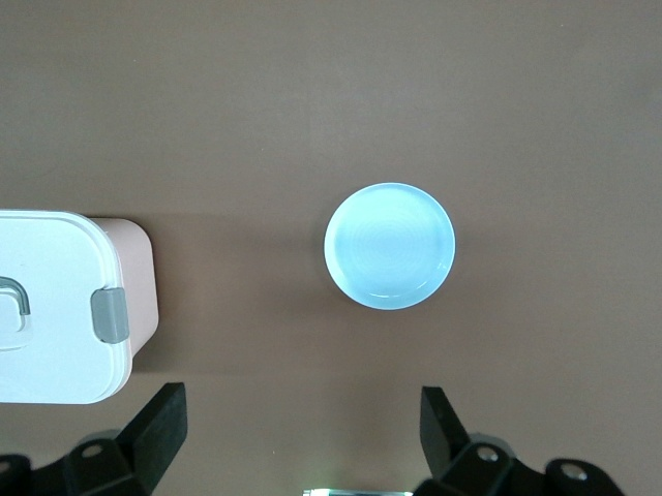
Question: Quick check: how far is the light blue plate located at column 389, row 247 from the white box located at column 52, row 310 (mm)? Answer in JSON.
Answer: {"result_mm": 433}

Question: Do you know how wide the light blue plate is (mm)? Answer in JSON.
Answer: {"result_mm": 185}

